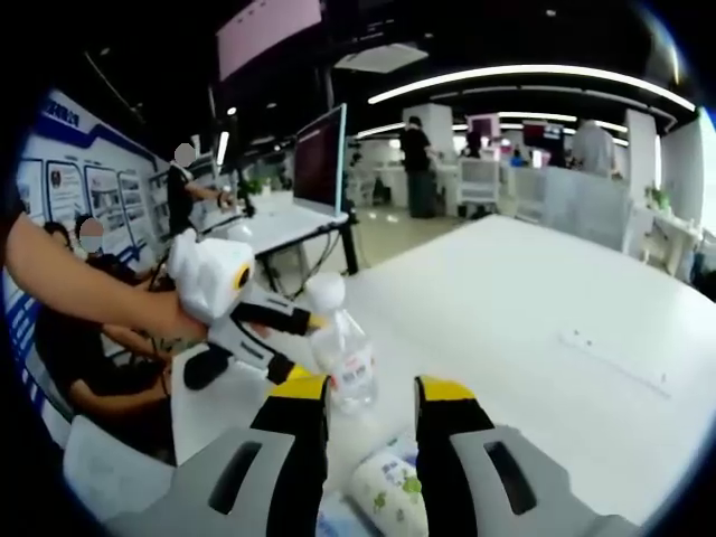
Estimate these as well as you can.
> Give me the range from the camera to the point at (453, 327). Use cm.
36.6 centimeters.
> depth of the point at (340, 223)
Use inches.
18.9 inches.
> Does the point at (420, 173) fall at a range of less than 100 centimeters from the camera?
Nope.
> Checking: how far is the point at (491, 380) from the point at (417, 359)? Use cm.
11.1 centimeters.
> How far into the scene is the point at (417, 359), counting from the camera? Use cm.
31.7 centimeters.
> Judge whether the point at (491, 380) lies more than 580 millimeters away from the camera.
Nope.
